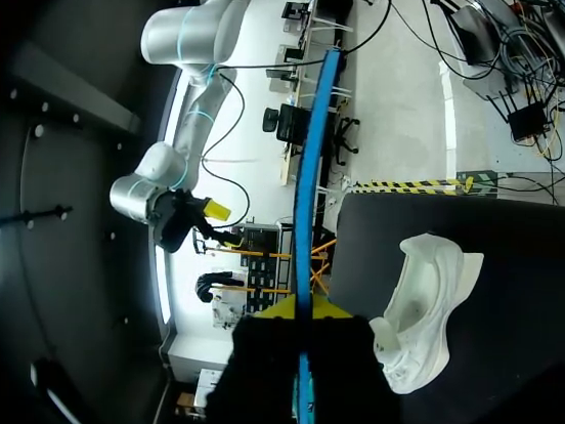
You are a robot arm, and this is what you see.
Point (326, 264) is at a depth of 273.0 cm.
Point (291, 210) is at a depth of 328.1 cm.
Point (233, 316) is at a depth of 349.9 cm.
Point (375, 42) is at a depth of 184.7 cm.
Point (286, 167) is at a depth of 283.6 cm.
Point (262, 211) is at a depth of 323.0 cm.
